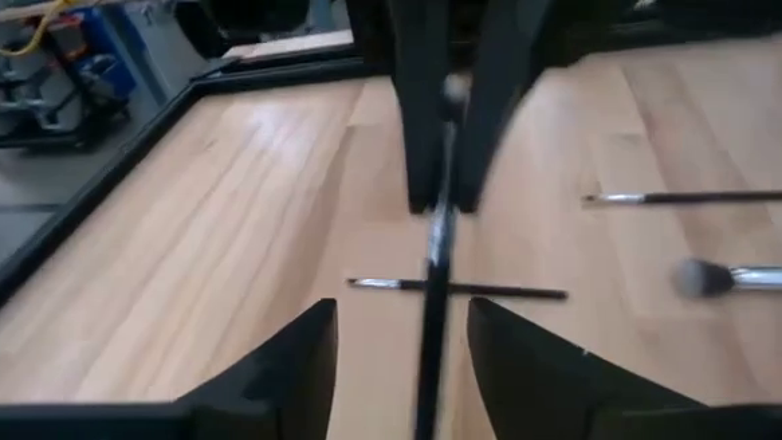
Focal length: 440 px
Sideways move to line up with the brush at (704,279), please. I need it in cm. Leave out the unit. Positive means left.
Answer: -18
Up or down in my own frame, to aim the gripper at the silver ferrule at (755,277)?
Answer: down
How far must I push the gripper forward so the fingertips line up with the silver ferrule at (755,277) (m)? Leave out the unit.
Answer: 0.13
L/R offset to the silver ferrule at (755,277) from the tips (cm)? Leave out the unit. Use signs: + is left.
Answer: -21
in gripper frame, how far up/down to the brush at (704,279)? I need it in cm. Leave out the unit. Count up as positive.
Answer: -5
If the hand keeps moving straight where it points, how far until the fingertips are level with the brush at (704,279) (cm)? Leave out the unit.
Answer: 13
